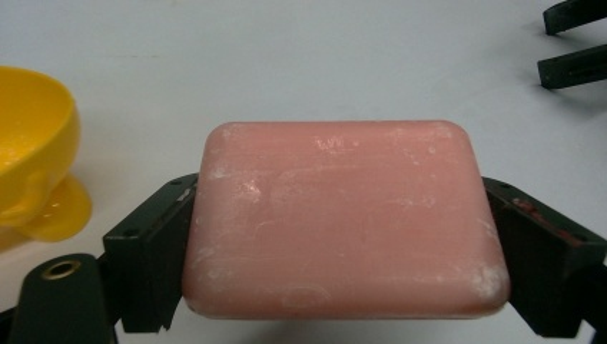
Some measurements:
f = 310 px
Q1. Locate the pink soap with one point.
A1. column 344, row 218

